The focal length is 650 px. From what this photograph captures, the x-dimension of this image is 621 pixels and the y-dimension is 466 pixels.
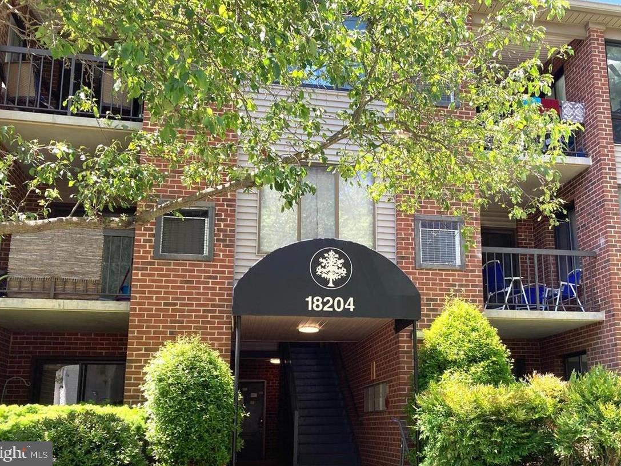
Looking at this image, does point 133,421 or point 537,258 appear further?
point 537,258

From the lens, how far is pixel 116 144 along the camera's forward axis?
10607 millimetres

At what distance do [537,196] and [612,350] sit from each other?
11.2 feet

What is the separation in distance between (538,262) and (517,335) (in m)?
1.89

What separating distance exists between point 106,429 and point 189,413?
3.30 ft

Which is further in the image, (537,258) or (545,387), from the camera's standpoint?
(537,258)

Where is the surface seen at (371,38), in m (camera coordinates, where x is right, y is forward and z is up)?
(0.73, 7.86, 2.34)

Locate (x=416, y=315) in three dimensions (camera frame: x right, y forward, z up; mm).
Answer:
(1462, 9015, -1138)

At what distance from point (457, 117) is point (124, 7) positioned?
6677 millimetres

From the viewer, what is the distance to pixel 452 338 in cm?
934

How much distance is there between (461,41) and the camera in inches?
389

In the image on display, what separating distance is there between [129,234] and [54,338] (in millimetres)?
2952

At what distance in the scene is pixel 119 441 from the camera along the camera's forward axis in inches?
313

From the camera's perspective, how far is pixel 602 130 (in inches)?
481

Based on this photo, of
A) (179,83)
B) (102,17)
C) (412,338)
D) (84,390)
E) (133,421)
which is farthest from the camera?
(84,390)

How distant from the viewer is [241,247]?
415 inches

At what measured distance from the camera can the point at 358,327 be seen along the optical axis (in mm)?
10593

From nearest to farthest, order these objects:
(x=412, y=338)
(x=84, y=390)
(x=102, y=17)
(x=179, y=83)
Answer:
(x=179, y=83) → (x=102, y=17) → (x=412, y=338) → (x=84, y=390)

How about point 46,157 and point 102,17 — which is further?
point 46,157

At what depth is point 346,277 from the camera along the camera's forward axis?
29.5ft

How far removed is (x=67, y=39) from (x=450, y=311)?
6721mm

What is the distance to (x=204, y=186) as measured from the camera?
35.3 ft

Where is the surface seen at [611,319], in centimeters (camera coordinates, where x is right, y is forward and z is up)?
(528, 1139, -151)
